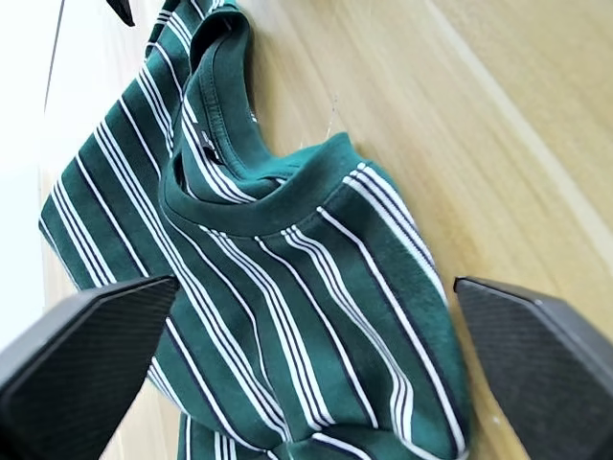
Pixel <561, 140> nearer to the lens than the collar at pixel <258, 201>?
Yes

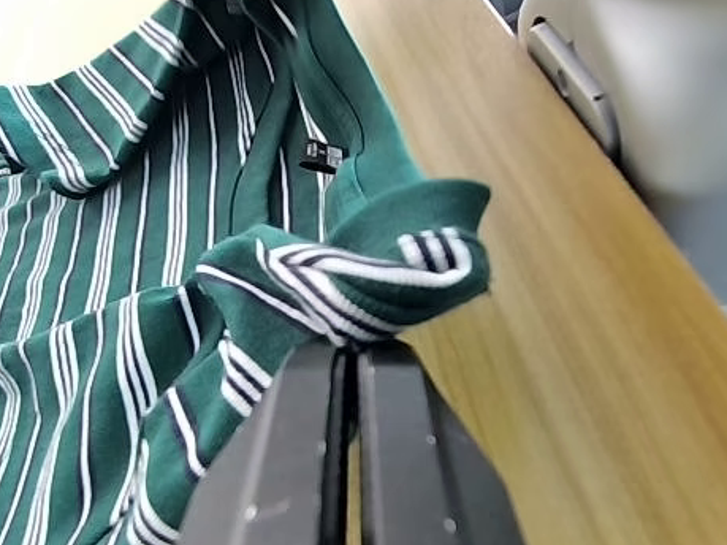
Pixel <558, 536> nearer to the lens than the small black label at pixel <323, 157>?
Yes

